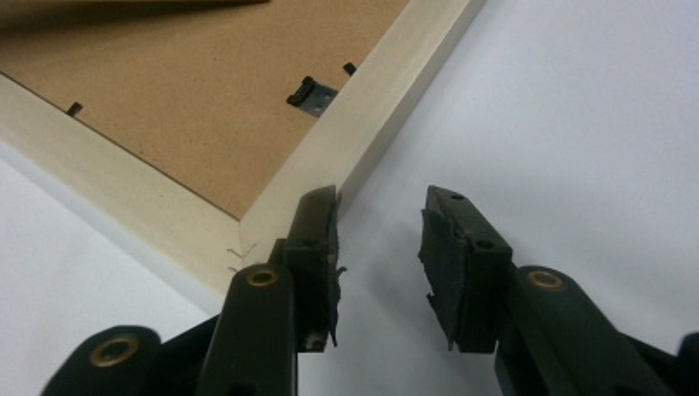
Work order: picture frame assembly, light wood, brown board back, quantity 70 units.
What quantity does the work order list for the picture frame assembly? 70 units
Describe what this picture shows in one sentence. A black robot gripper with worn finger pads is held open above the corner of a pale wooden frame with a brown board back, lying on a white surface.
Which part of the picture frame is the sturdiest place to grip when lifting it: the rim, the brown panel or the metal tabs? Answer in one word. Rim
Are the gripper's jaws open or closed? Open
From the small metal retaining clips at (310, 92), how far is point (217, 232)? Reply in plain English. Best guess: 66 mm.
